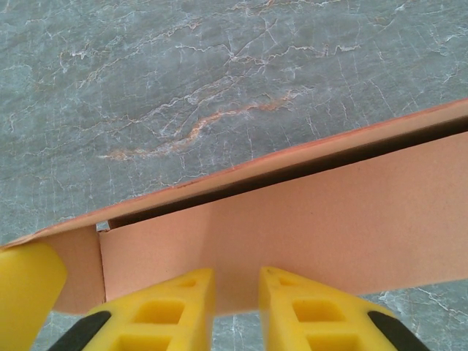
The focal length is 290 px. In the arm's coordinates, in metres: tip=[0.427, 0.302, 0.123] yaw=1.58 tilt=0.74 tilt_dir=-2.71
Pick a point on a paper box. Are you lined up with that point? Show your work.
Paper box: at (329, 227)
Going straight down, the gripper lands at: (238, 280)
Offset right in the picture ≈ 0.030 m
Offset up in the picture ≈ 0.017 m
Picture right, in the arm's axes = (cos(yaw), sin(yaw)) = (cos(1.58), sin(1.58)) = (-0.009, 1.000)
Picture up, in the arm's axes = (-sin(yaw), cos(yaw)) = (-1.000, -0.009)
Move = offset right × picture right + offset up × picture up = 0.030 × (-0.009, 1.000) + 0.017 × (-1.000, -0.009) = (-0.017, 0.030) m
New position = tip + move = (0.427, 0.302) + (-0.017, 0.030) = (0.410, 0.332) m
Distance to move = √((-0.017)² + 0.030²) = 0.034 m
Lined up (within 0.02 m)? 0.034 ≥ 0.02, so no
